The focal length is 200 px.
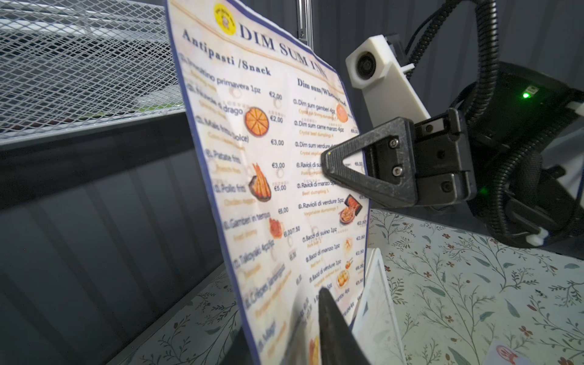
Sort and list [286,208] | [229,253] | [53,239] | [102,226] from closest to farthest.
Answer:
[229,253], [286,208], [53,239], [102,226]

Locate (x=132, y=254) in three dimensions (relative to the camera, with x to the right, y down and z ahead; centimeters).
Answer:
(-28.2, 11.9, 36.1)

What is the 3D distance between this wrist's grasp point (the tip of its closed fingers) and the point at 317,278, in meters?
0.04

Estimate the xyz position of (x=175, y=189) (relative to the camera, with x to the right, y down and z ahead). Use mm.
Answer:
(-230, 13, 402)

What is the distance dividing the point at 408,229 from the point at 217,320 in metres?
0.50

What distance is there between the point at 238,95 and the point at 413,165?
14.1 centimetres

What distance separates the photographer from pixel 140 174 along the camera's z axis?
35.1 centimetres

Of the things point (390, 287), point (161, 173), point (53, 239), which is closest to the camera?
point (53, 239)

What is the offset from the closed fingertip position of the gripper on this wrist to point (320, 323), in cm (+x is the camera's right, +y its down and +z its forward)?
(1.1, 0.0, -1.7)

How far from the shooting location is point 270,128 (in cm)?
11.3

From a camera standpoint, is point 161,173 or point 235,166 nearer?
point 235,166

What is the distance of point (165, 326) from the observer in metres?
0.38

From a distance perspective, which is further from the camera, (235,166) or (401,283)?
(401,283)

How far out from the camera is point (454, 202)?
0.483ft

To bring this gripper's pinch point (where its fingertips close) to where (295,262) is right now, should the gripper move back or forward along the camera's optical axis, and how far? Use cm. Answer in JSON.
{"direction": "forward", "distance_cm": 1.8}

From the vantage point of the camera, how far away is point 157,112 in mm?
251

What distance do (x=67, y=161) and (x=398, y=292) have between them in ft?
1.89

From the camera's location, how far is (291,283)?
10.2 centimetres

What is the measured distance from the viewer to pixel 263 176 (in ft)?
0.34

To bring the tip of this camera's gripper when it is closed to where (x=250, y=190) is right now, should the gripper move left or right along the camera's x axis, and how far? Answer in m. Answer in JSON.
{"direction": "left", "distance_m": 0.018}

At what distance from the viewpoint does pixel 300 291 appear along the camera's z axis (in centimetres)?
10.9

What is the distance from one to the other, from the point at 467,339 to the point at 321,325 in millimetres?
401

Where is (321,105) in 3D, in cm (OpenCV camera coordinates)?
(2.1, -5.2, 14.9)

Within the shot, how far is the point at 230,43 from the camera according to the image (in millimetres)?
98

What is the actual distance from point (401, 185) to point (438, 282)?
14.69 inches

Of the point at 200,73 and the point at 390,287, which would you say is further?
the point at 390,287

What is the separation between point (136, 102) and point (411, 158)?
0.30 metres
